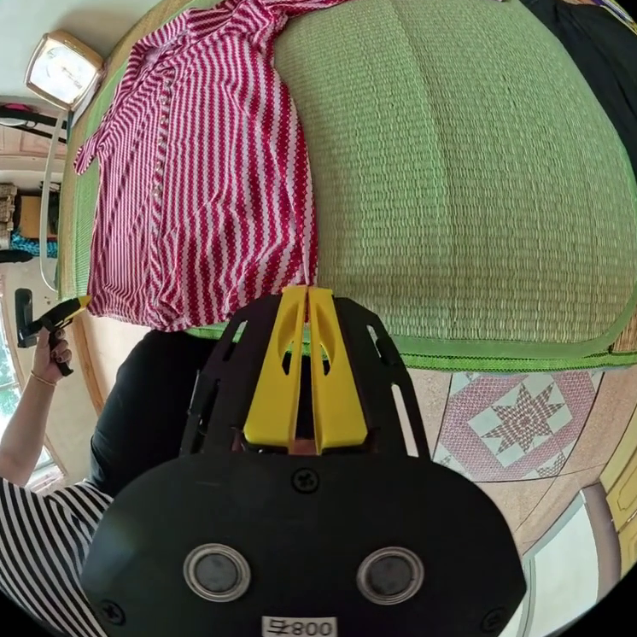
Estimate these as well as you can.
i need the depth for pixel x=99, y=230
(in m) Tell me briefly. Pixel x=99, y=230 sits about 0.33 m away.
By how much does the camera's distance to pixel x=132, y=408 exceed its distance to pixel x=328, y=81 (m)? Tell me briefly. That's about 0.08 m.
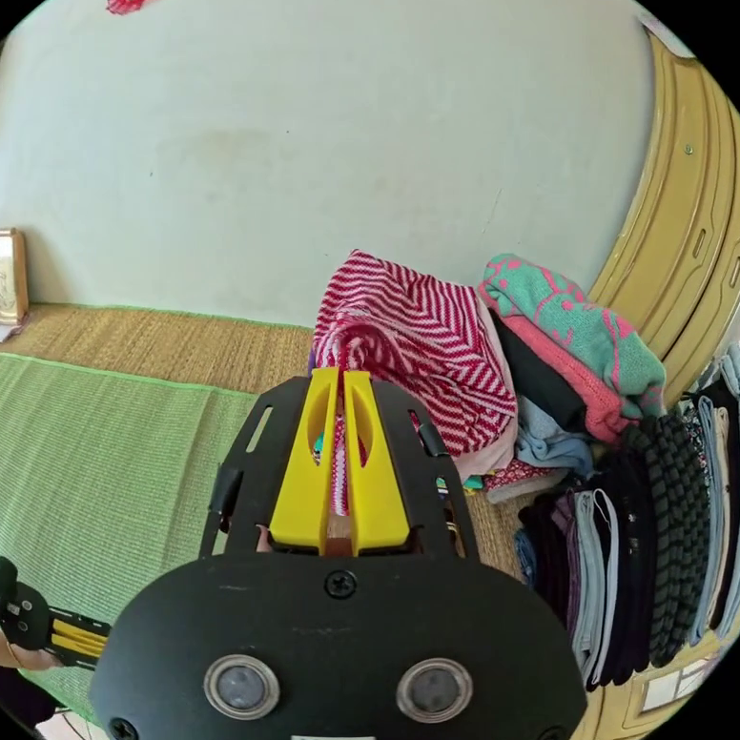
i need the depth for pixel x=199, y=271
(in m) Tell me briefly. Pixel x=199, y=271 sits about 0.50 m away.
By how much does the camera's distance to pixel x=254, y=360 exceed its distance to pixel x=487, y=487 (m)? Tell me briefly. That's about 0.13 m.
